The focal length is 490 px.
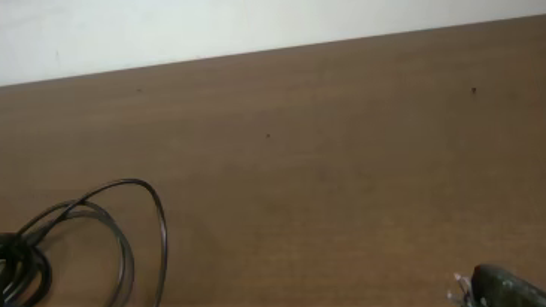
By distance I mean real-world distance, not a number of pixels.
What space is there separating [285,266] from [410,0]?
0.402 meters

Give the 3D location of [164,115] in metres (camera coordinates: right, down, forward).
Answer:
(-0.118, -0.041, 0.517)

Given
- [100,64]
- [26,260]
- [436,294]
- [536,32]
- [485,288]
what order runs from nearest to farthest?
[485,288] → [436,294] → [26,260] → [536,32] → [100,64]

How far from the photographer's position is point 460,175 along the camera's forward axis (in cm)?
37.4

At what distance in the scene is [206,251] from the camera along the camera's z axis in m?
0.346

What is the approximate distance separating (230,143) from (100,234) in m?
0.143

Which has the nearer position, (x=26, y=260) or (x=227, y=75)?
(x=26, y=260)

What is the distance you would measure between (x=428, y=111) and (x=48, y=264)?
13.61 inches

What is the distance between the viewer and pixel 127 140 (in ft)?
1.585

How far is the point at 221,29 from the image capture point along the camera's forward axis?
611 millimetres

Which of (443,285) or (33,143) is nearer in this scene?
(443,285)

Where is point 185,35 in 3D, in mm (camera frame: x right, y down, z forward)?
(-115, -155, 617)

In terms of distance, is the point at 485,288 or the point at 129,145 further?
the point at 129,145

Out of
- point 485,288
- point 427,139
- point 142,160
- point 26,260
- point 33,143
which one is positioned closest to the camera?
point 485,288

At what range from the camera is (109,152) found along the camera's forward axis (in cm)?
46.9

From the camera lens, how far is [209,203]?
387mm

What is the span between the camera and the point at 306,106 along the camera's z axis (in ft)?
1.606

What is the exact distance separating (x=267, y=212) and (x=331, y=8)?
0.326 m

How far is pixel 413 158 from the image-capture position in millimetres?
398

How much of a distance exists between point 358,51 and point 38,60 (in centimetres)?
43.2

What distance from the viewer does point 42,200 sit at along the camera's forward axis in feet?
1.383

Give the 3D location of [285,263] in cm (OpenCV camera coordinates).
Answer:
(0.8, 7.1, 32.8)
